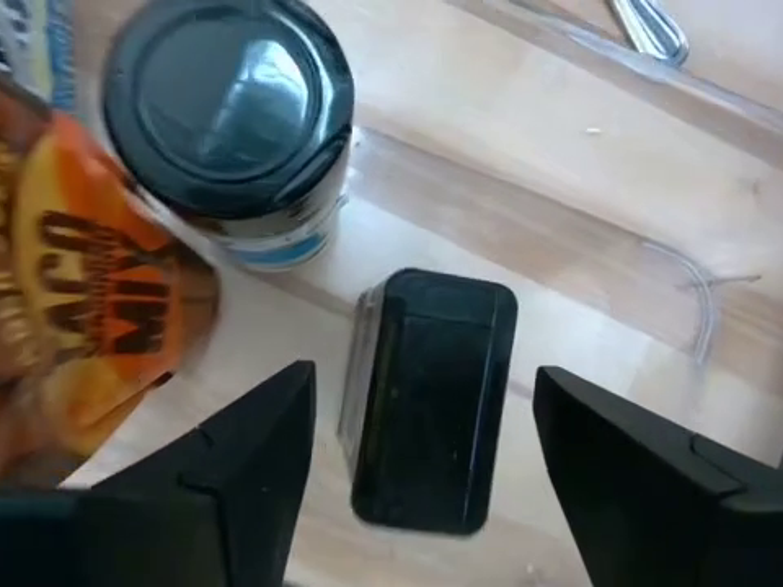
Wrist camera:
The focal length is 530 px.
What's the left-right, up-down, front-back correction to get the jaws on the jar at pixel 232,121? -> 3.5 cm left, then 5.2 cm up, then 0.1 cm back
